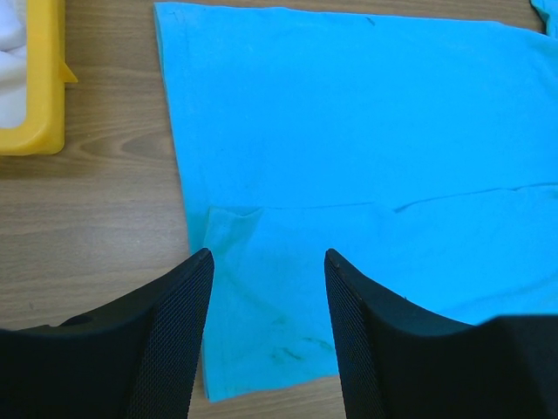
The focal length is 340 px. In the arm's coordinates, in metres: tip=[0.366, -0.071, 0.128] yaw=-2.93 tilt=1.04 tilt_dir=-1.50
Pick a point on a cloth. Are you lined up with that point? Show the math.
Cloth: at (16, 82)
Going straight down, the gripper lands at: (240, 260)
Gap right in the image ≈ -0.151 m
Gap up in the image ≈ 0.116 m
Image right, in the arm's axes = (cos(yaw), sin(yaw)) = (cos(-2.93), sin(-2.93)) = (-0.978, -0.210)
Image up, in the arm's axes = (-sin(yaw), cos(yaw)) = (0.210, -0.978)
Move = gap right × image right + gap up × image up = -0.151 × (-0.978, -0.210) + 0.116 × (0.210, -0.978) = (0.172, -0.082) m
New position = tip + move = (0.366, -0.071) + (0.172, -0.082) = (0.538, -0.153) m
Length of the move = √(0.172² + (-0.082)²) = 0.191 m
Lined up (within 0.02 m)? 0.191 ≥ 0.02, so no
